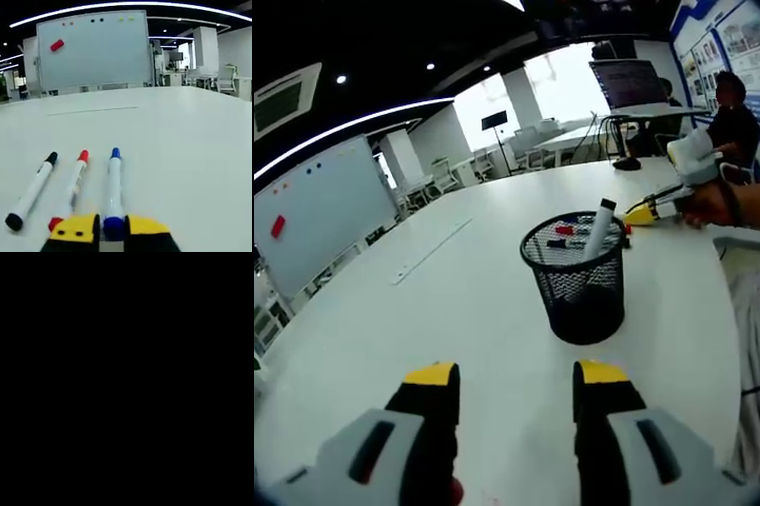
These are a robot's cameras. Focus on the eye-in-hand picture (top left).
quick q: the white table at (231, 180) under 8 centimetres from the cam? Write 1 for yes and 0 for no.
0
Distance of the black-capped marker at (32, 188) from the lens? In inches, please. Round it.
Around 6 inches.
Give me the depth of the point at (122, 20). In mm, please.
Around 1196 millimetres.
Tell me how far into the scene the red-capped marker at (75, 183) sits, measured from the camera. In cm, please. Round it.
Around 15 centimetres.
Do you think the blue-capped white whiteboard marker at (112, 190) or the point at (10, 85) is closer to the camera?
The blue-capped white whiteboard marker at (112, 190).
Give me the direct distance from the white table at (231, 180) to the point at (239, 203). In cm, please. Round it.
Around 4 centimetres.
